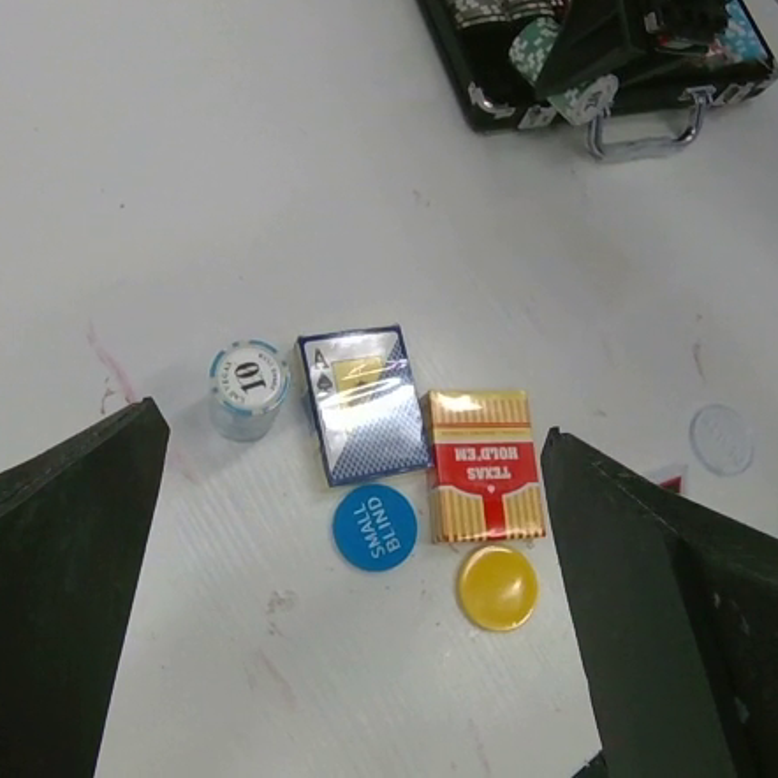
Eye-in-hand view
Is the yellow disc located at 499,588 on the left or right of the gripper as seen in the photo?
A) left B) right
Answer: B)
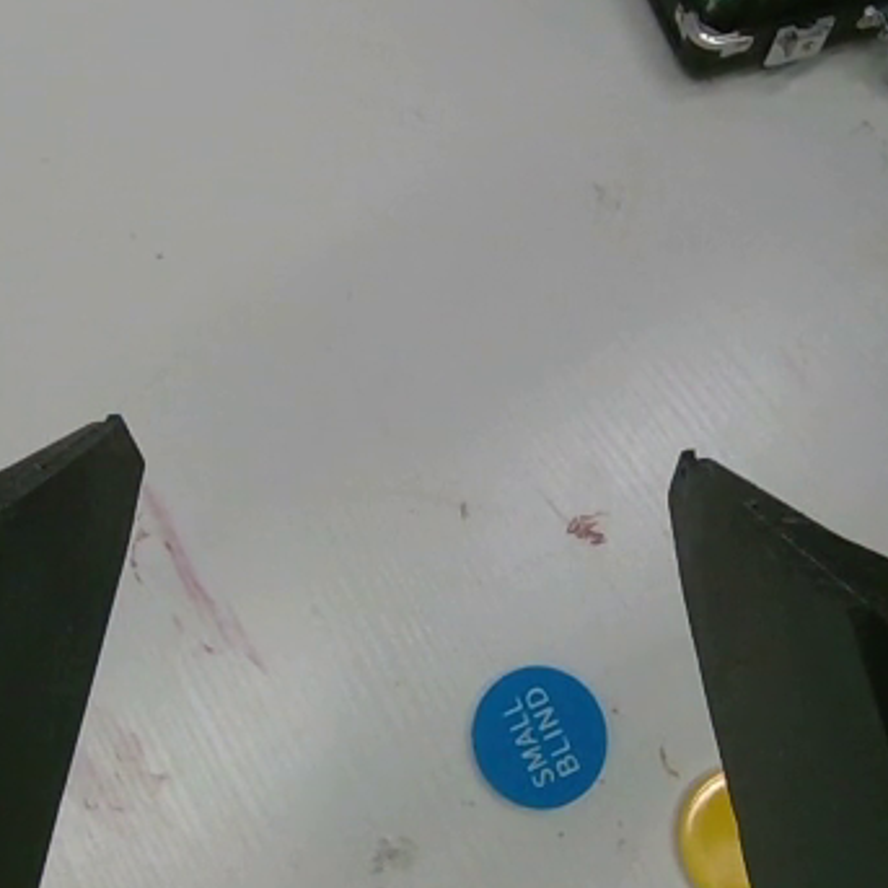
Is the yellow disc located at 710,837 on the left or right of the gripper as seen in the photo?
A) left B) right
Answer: B)
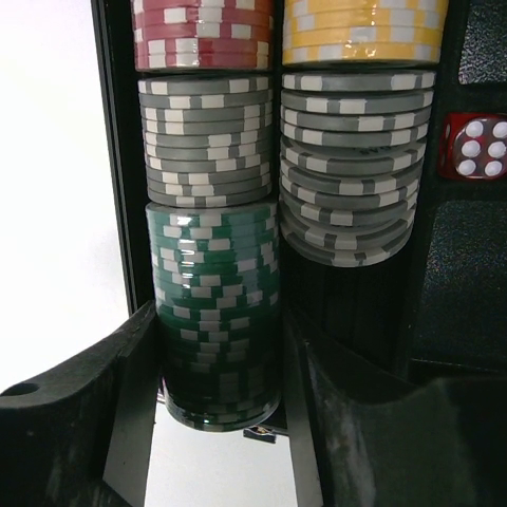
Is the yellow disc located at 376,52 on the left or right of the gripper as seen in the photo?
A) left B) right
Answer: B)
